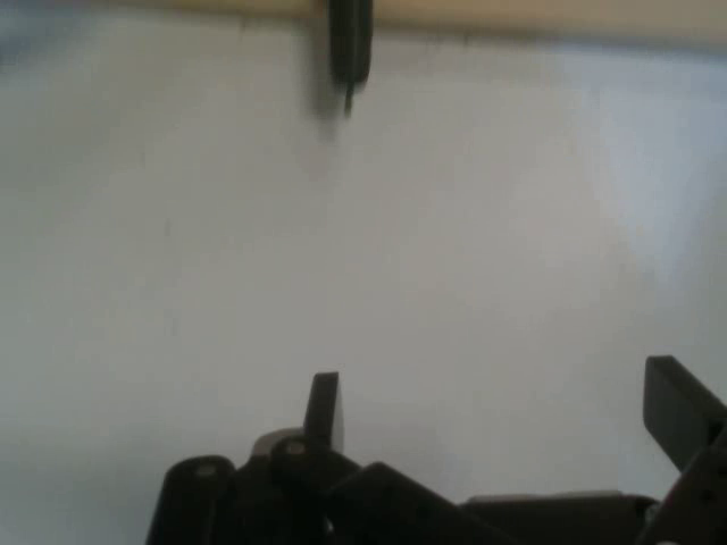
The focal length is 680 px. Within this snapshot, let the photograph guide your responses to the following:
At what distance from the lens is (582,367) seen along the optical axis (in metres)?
0.331

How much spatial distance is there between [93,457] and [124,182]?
0.430ft

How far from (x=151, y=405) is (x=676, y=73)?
30.3 centimetres

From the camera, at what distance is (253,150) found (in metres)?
0.337

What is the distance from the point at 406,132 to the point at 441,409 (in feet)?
0.447

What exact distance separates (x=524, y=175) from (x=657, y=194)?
6.5 cm

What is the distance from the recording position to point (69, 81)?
338 mm

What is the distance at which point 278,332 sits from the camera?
1.082ft

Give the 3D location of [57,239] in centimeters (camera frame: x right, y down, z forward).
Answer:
(-14.7, -1.6, 33.2)

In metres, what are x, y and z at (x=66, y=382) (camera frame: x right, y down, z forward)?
(-0.140, 0.052, 0.327)

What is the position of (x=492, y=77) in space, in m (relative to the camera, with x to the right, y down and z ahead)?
(0.063, -0.096, 0.342)

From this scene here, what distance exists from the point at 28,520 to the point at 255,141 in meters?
0.207

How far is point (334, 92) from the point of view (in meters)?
0.341

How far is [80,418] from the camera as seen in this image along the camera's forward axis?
0.326m

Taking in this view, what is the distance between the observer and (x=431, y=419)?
1.076 feet

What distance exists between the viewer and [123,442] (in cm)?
32.5

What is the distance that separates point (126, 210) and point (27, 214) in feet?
0.153

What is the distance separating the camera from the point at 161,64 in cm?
34.0
